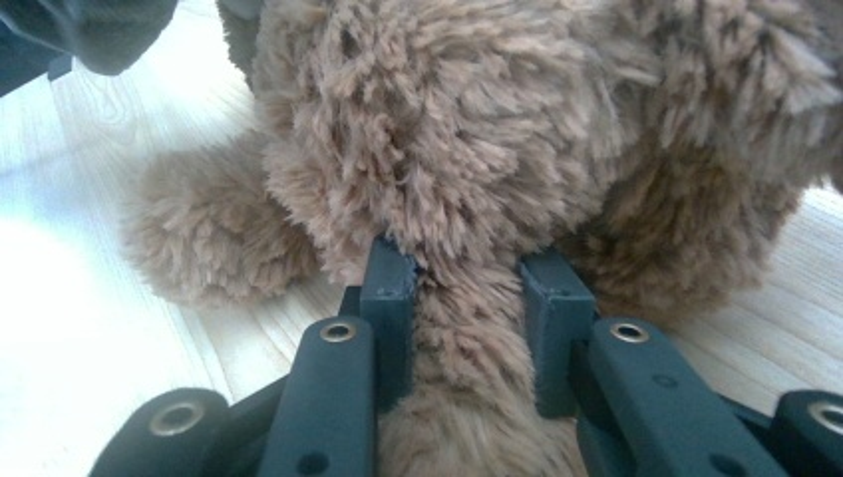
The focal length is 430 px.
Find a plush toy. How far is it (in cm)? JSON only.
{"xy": [468, 150], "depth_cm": 8.1}
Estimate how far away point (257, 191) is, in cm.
14.7
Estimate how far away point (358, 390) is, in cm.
5.9
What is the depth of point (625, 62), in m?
0.08
